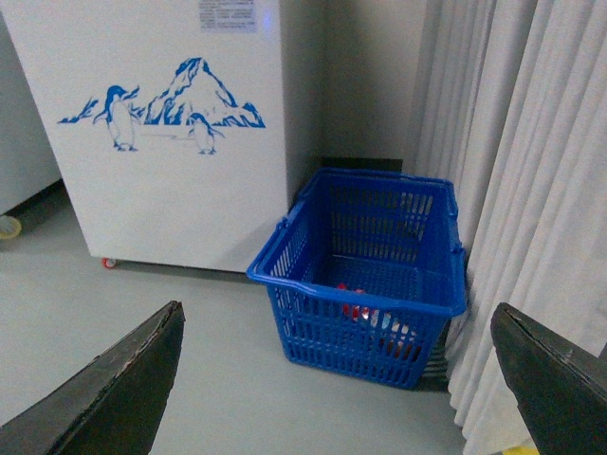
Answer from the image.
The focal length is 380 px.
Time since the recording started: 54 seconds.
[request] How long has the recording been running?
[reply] The recording has been running for 54 seconds.
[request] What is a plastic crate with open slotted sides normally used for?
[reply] It is normally used for holding, storing and carrying things.
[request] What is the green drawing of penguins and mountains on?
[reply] The drawing is blue, not green, and it is on a large white surface.
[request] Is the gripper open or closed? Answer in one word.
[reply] Open
[request] Give the depth of the blue plastic basket at (370, 275) relative to the camera. (Unit: centimetres) A rough figure will do.
[reply] Somewhere near 96 cm.
